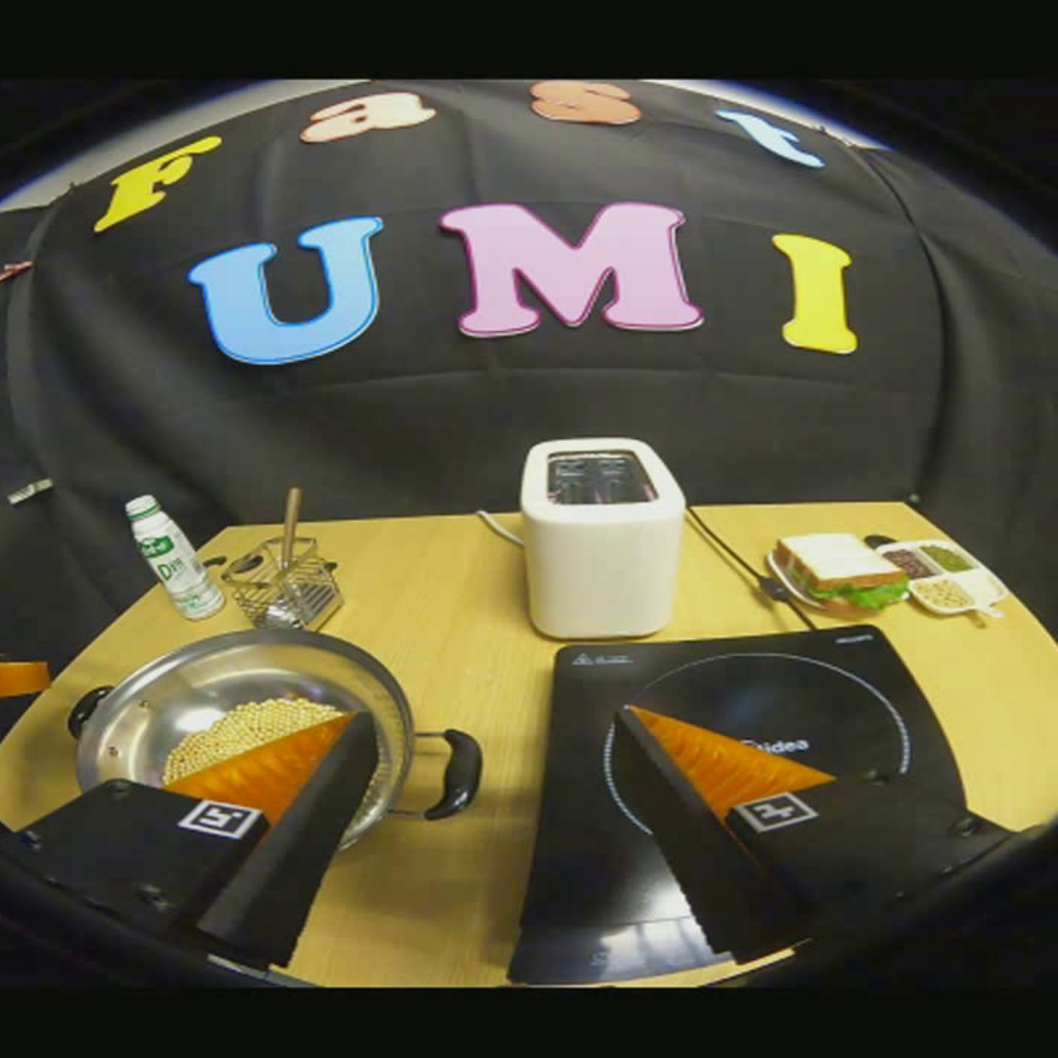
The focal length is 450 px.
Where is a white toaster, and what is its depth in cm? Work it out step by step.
Position in the image: (570, 509)
Opposite edges: (524, 538), (680, 538)
Size in pixels = 680 - 524 = 156 px
Real size ~ 12.0 cm
Depth = focal length * real size / size in pixels = 450 * 12.0 / 156 = 34.6 cm
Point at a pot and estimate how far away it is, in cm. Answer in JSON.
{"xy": [135, 717], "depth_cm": 26.8}
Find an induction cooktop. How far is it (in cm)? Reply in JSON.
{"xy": [815, 695], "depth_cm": 24.7}
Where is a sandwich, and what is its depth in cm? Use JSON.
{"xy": [840, 573], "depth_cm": 35.0}
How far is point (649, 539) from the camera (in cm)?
31.7
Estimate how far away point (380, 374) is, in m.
0.677
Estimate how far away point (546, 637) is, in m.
0.425
